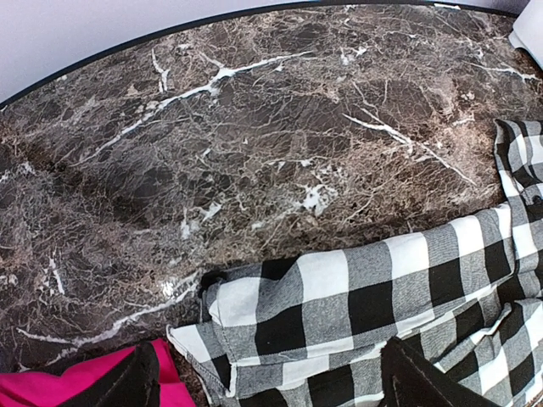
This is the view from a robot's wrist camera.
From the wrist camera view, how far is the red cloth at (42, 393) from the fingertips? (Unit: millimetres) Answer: 244 mm
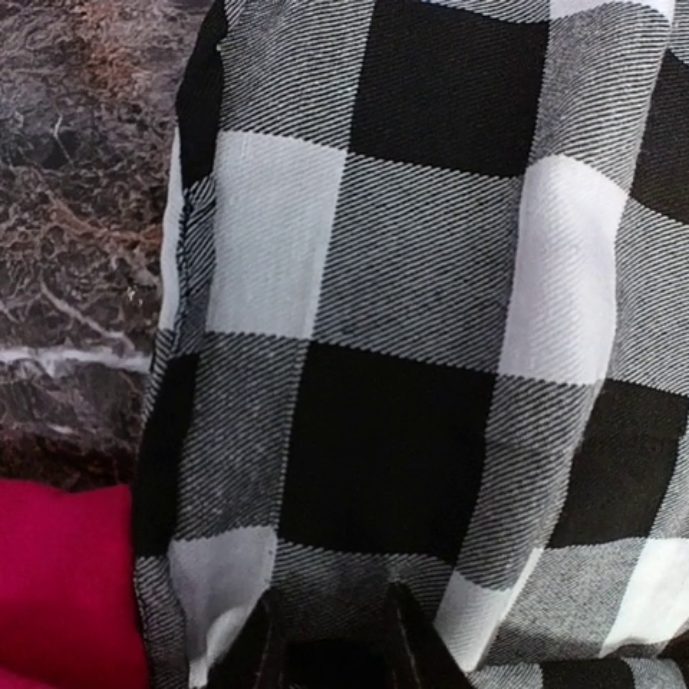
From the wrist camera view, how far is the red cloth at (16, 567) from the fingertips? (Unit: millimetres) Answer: 64 mm
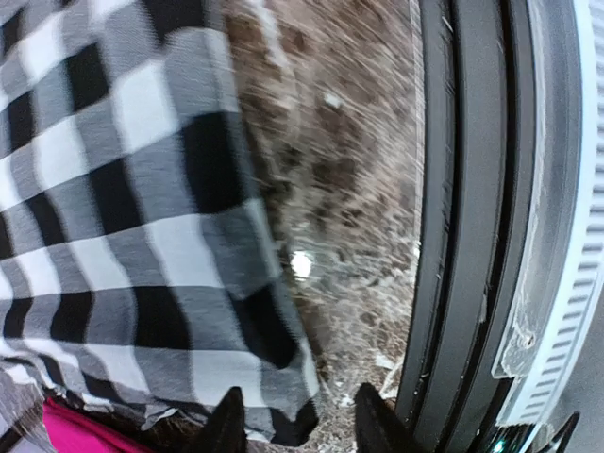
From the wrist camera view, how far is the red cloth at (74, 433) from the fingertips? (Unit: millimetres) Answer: 307 mm
